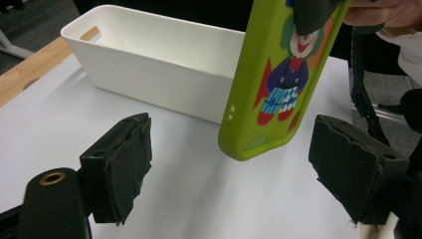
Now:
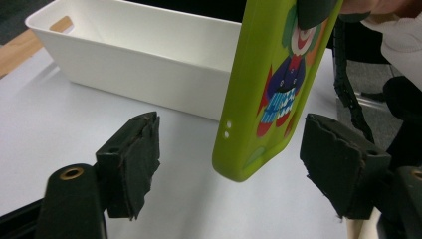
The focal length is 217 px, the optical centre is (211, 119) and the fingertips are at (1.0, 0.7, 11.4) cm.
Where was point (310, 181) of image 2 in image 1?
[320, 184]
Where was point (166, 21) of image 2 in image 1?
[183, 31]
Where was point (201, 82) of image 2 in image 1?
[213, 88]
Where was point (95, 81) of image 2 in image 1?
[117, 86]
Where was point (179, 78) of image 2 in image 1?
[191, 84]
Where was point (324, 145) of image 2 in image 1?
[336, 148]
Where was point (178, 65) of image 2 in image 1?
[191, 72]
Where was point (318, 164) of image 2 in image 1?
[330, 167]
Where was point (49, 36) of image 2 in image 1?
[79, 44]
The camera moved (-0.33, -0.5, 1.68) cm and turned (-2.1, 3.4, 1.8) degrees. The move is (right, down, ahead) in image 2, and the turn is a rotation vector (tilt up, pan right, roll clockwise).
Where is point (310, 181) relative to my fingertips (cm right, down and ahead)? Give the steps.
Same point in image 1: (320, 184)
Lens distortion: small, but the point shifts too little to triangulate reliably
Depth by eye ~ 25.2 cm
Right of the camera = (x - centre x) * depth / focal length = (310 - 211) * 25.2 / 217 = 11.5 cm
Down from the camera = (y - centre y) * depth / focal length = (181 - 119) * 25.2 / 217 = 7.2 cm
Offset = (right, down, depth) - fingertips = (11.5, 7.2, 25.2) - (1.0, 0.7, 11.4) = (10.5, 6.5, 13.8) cm
Is that point where the fingertips would close? no
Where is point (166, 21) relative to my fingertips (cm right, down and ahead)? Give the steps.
Same point in image 1: (183, 31)
Lens distortion: small
Without the rotation = (183, 31) rotated by (2.1, -3.4, -1.8) degrees = (166, 22)
Shift in y = 22 - 21 = 1 px, too small to triangulate
Depth by eye ~ 29.3 cm
Right of the camera ~ -6.0 cm
Down from the camera ~ -13.4 cm
Offset = (right, down, depth) - fingertips = (-6.0, -13.4, 29.3) - (1.0, 0.7, 11.4) = (-7.0, -14.1, 17.9) cm
Is that point where the fingertips would close? no
